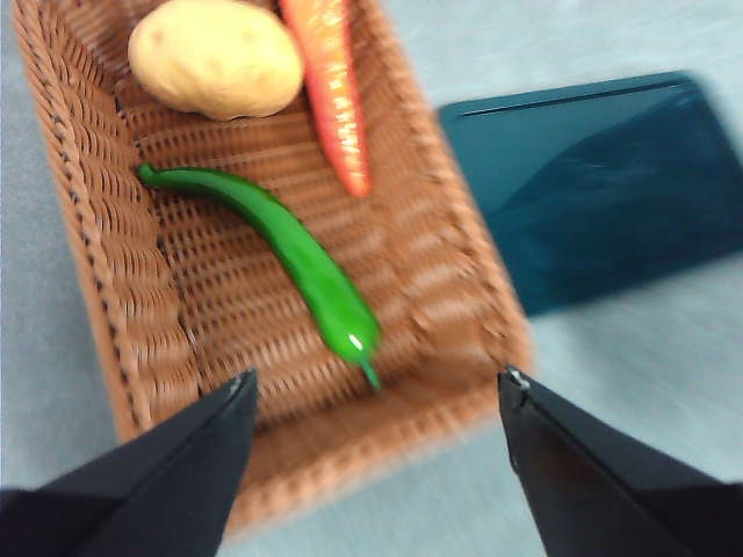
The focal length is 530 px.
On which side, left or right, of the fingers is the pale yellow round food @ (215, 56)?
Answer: Left, that's it.
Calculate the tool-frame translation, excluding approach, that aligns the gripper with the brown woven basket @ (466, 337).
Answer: To center the brown woven basket @ (466, 337) on the tool axis, the gripper moves 1.9 in right and 2.4 in down.
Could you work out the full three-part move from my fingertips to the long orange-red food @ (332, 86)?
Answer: Looks like 1.1 in left, 2.7 in up and 8.5 in forward.
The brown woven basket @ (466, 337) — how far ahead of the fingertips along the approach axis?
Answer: The brown woven basket is 5.8 in ahead.
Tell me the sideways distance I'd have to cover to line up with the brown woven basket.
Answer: 1.9 in right to line up with the brown woven basket.
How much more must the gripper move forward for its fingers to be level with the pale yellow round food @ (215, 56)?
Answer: 7.5 in from the fingertips.
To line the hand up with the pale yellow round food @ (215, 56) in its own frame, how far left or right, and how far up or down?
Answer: Aligning the claw with the pale yellow round food @ (215, 56) in the gripper frame takes 3.5 in left and 3.3 in up.
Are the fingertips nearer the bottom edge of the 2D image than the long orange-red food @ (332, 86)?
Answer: Yes.
